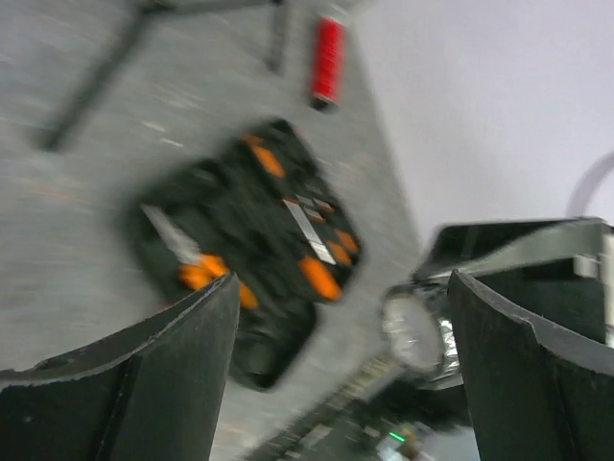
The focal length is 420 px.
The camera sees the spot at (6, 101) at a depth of thirty-eight centimetres.
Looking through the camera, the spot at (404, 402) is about sixty-two centimetres away.
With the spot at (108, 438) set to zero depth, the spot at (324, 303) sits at forty-eight centimetres.
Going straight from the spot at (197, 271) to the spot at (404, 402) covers thirty-nine centimetres.
